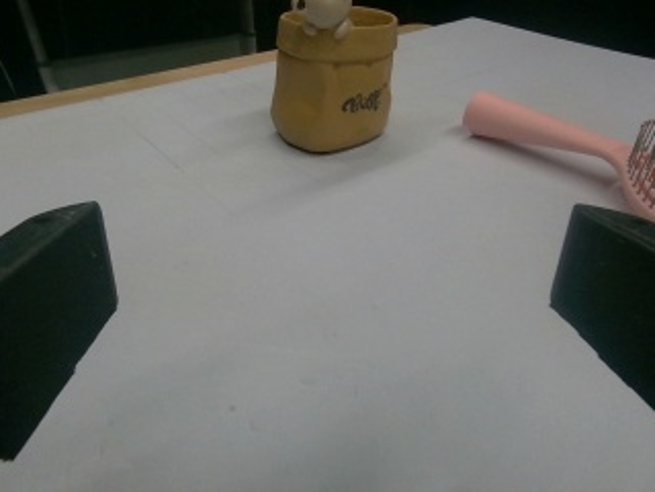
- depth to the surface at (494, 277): 21 centimeters.
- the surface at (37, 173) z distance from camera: 27 centimeters.
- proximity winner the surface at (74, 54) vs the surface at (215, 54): The surface at (74, 54).
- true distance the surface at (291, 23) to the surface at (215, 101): 13 centimeters.
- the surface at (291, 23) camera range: 26 centimeters.
